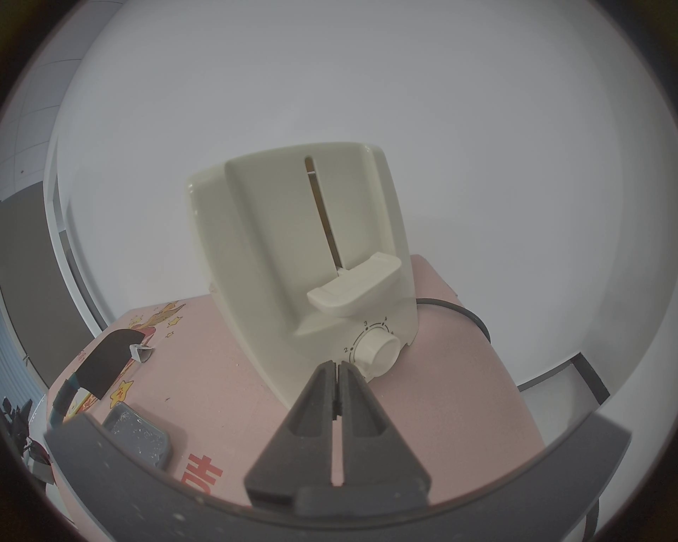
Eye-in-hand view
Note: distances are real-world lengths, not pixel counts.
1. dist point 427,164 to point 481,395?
approx. 12.3 inches
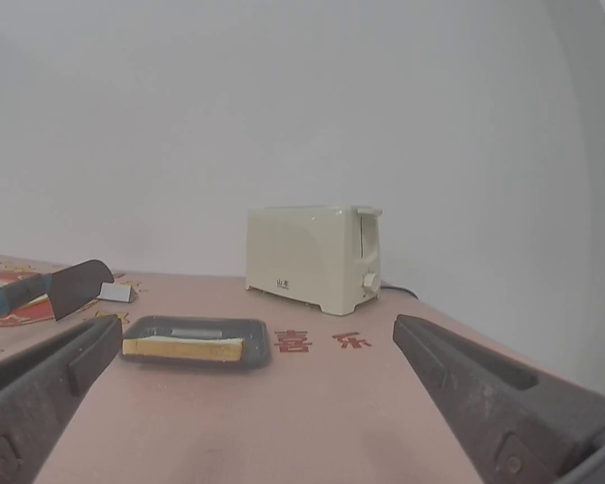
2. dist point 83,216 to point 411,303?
approx. 28.8 inches
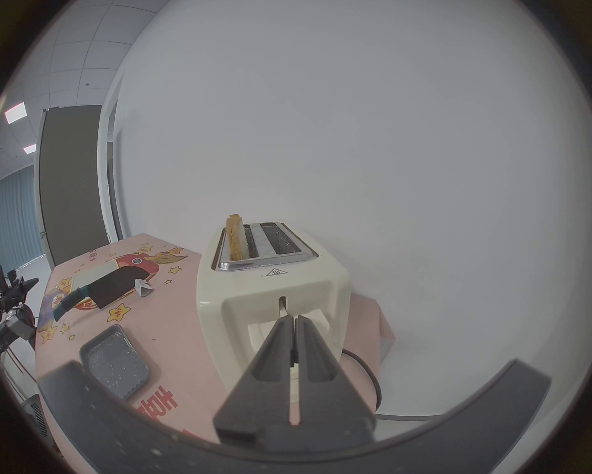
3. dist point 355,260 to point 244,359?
approx. 10.3 inches
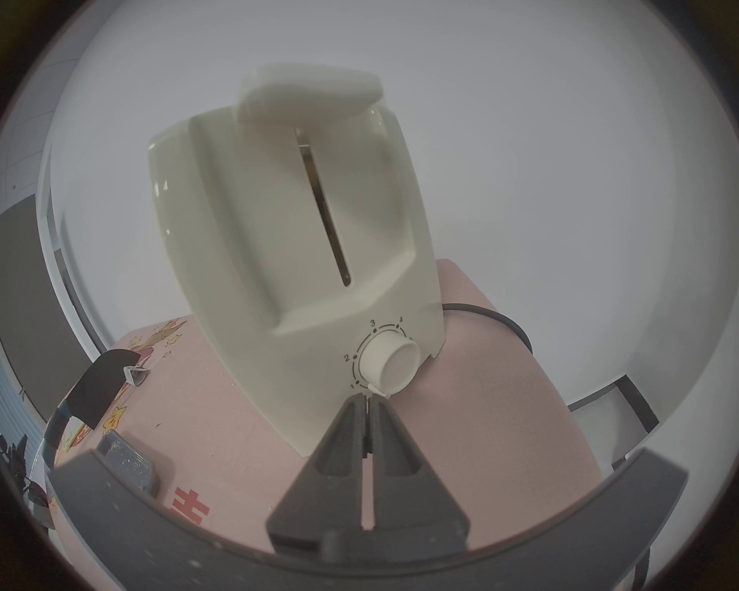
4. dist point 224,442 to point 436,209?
approx. 13.9 inches
